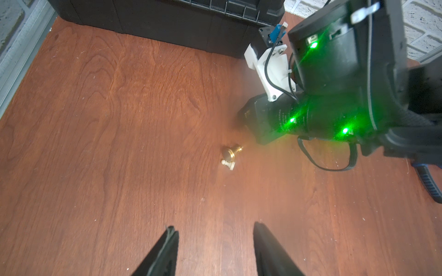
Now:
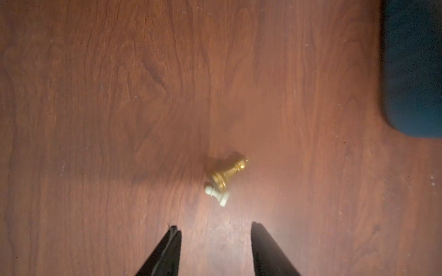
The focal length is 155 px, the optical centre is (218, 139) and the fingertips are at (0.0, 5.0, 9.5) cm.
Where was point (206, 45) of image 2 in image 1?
[219, 93]
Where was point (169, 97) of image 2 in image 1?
[201, 114]
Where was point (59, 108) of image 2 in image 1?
[144, 116]
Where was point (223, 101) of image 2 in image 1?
[228, 118]
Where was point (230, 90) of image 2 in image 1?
[231, 113]
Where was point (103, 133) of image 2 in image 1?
[167, 130]
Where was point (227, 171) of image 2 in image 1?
[233, 150]
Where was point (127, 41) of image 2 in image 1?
[181, 88]
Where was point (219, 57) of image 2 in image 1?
[225, 98]
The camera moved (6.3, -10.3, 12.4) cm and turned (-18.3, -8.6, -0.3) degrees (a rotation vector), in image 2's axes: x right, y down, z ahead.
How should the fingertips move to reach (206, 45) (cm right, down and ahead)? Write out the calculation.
Match in image 1: (219, 93)
Lens distortion: small
Without the rotation = (219, 93) rotated by (18.3, 8.6, 0.3) degrees = (245, 30)
Shift in x = 245 - 206 = 39 px
Pixels from centre = 245 - 218 = 27 px
Depth = (focal length * move right - pixels from centre * move ahead) / shift = (155 * 6.3 - 27 * 12.4) / 39 = (976.5 - 334.8) / 39 = 641.7 / 39 = 16.5 cm
Right of the camera ≈ -1.3 cm
Down from the camera ≈ -9.4 cm
From the fingertips = (right, down, depth) - fingertips = (-1.3, -9.4, 16.5) - (0.0, 5.0, 9.5) = (-1.3, -14.4, 7.0) cm
Would closing now pinch that exact spot? no
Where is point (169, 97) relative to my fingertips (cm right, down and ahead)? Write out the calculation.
Match in image 1: (201, 114)
Lens distortion: small
Without the rotation = (201, 114) rotated by (18.3, 8.6, 0.3) degrees = (224, 59)
Shift in x = 224 - 169 = 55 px
Pixels from centre = 224 - 218 = 6 px
Depth = (focal length * move right - pixels from centre * move ahead) / shift = (155 * 6.3 - 6 * 12.4) / 55 = (976.5 - 74.4) / 55 = 902.1 / 55 = 16.4 cm
Right of the camera ≈ -5.2 cm
Down from the camera ≈ -4.2 cm
From the fingertips = (right, down, depth) - fingertips = (-5.2, -4.2, 16.4) - (0.0, 5.0, 9.5) = (-5.2, -9.2, 6.9) cm
Would closing now pinch that exact spot? no
